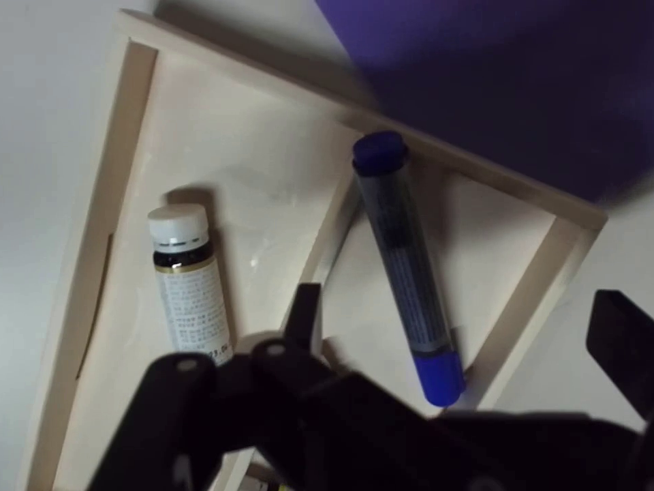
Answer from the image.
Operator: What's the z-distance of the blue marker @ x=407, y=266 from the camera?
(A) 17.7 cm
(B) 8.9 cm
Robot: A
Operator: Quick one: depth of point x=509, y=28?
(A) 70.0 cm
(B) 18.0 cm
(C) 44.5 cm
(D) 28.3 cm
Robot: B
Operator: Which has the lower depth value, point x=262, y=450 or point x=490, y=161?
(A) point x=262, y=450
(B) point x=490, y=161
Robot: A
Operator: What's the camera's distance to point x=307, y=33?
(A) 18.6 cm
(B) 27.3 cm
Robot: A
